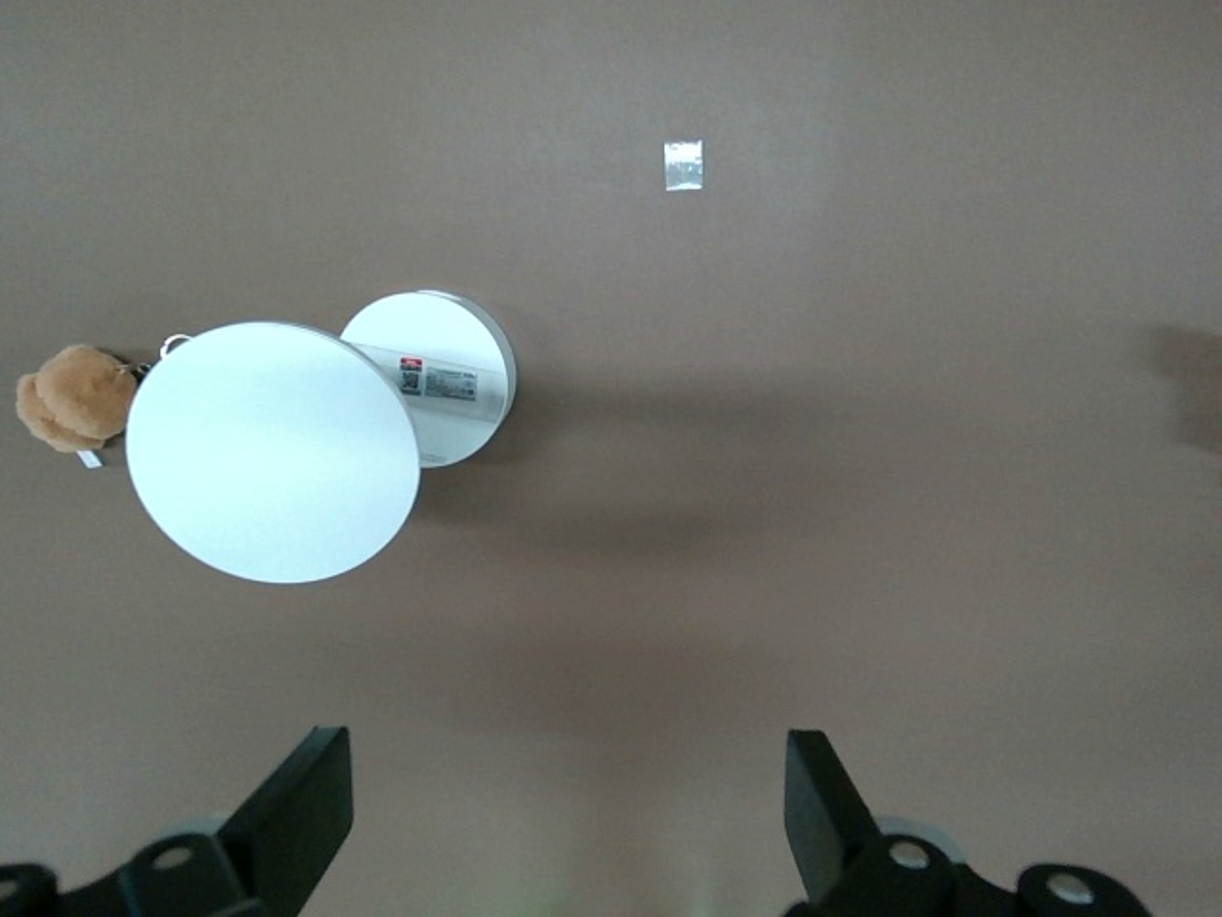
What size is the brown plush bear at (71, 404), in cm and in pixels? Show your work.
True span ≈ 7.8 cm
Opposite edges: (31, 431), (128, 367)
Span in pixels = sqrt((128 - 31)^2 + (431 - 367)^2) = 116 px
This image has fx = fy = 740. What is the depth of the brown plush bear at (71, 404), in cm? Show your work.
Distance = focal length * true span / span in pixels = 740 * 7.8 / 116 = 49.8 cm
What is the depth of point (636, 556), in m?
0.560
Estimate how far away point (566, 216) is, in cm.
49.1
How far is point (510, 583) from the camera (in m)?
0.568
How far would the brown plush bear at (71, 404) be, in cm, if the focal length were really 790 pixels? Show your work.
Distance = focal length * true span / span in pixels = 790 * 7.8 / 116 = 53.1 cm
